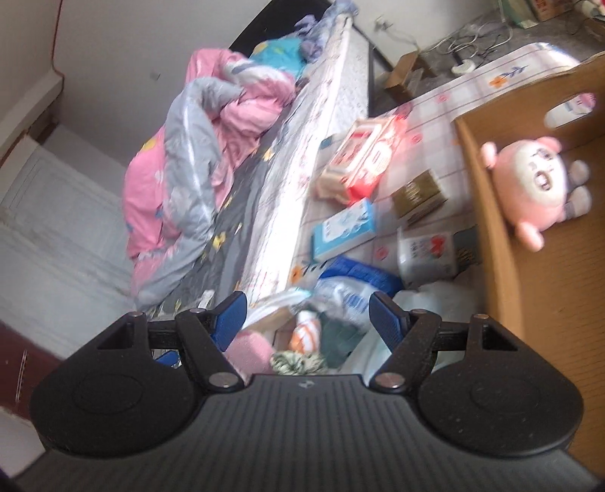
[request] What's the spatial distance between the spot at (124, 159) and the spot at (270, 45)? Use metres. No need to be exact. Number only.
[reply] 3.0
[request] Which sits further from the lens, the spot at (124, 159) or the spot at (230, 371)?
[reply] spot at (124, 159)
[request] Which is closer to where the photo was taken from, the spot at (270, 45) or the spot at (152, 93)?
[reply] spot at (270, 45)
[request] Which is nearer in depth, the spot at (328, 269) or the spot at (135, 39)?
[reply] spot at (328, 269)
